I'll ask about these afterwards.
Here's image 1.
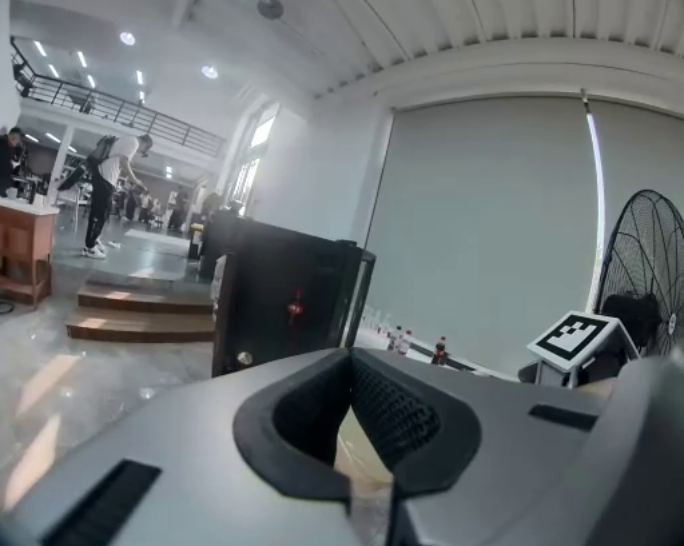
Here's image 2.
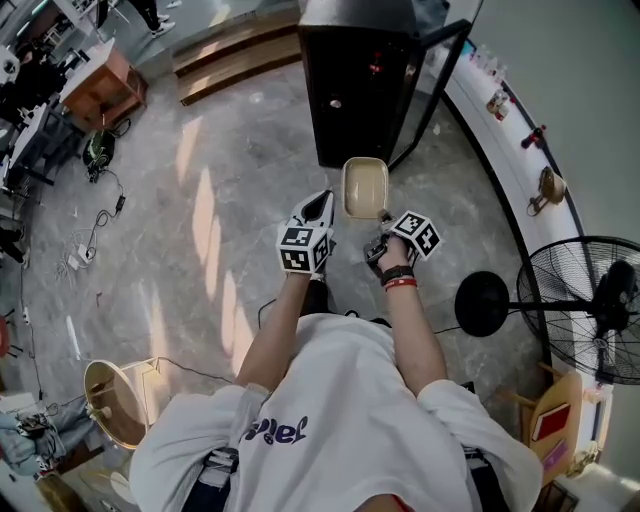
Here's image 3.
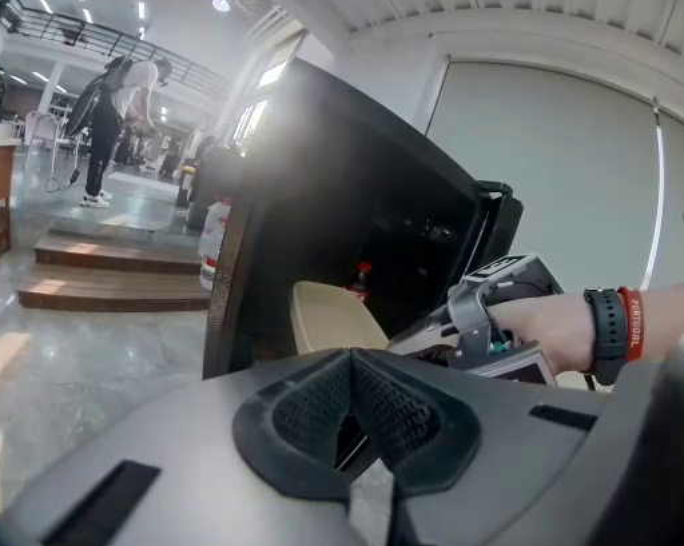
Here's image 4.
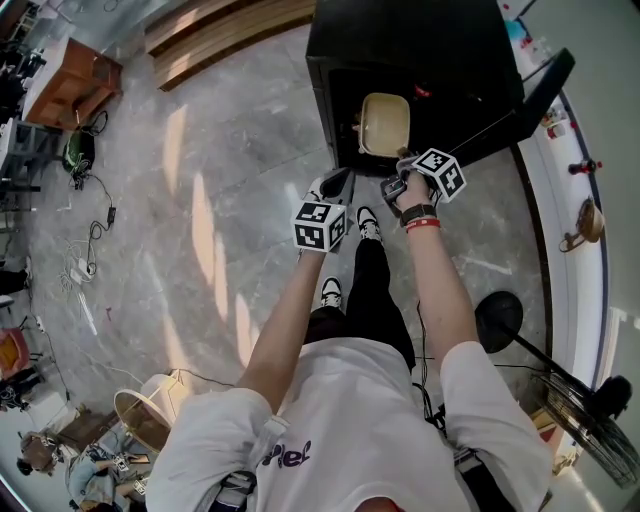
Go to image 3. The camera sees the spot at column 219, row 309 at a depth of 0.24 m.
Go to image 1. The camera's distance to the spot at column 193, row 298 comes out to 1.92 m.
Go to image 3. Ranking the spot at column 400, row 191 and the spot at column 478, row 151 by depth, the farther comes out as the spot at column 478, row 151.
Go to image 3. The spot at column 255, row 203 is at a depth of 0.21 m.
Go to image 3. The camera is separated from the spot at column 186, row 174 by 2.35 m.
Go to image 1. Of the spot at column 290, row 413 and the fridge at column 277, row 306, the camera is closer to the spot at column 290, row 413.
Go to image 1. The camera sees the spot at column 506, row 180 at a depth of 1.24 m.
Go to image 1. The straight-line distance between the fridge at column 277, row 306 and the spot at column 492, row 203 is 1.70 m.
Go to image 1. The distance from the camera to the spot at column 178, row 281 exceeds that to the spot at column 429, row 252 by 0.52 m.
